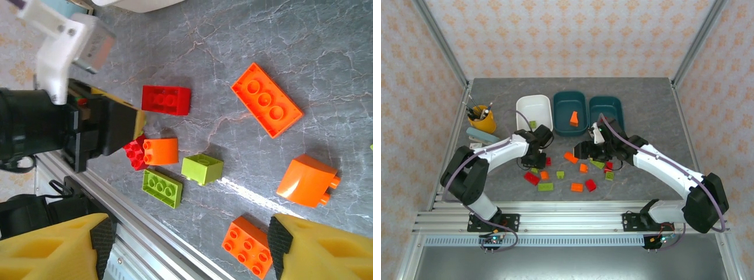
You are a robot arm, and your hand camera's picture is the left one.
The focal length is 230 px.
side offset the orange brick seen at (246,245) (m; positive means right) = 0.05
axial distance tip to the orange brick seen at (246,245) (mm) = 80
